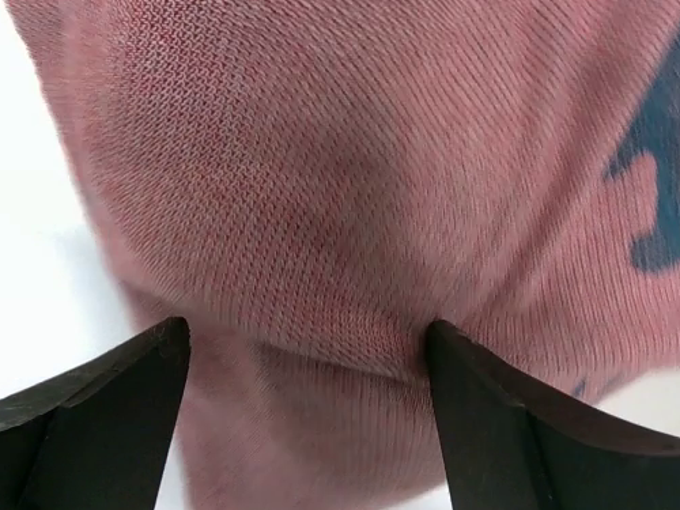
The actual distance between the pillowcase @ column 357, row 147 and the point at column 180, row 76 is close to 4.4 centimetres.
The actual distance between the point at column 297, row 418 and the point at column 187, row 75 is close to 9.9 centimetres.
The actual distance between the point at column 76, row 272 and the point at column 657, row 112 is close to 20.2 centimetres.
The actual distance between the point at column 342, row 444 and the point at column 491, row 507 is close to 7.3 centimetres.
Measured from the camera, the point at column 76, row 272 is 20.0 centimetres away.
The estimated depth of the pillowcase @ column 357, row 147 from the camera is 12.8 centimetres.
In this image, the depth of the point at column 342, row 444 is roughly 15.8 centimetres.
